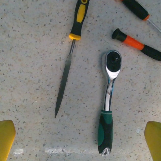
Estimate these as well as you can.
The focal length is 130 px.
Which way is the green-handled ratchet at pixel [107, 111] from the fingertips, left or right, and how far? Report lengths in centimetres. right 4.2
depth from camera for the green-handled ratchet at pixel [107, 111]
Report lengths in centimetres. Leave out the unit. 19.1
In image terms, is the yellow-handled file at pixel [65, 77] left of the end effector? Yes
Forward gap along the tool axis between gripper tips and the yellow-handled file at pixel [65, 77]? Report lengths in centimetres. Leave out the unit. 10.0
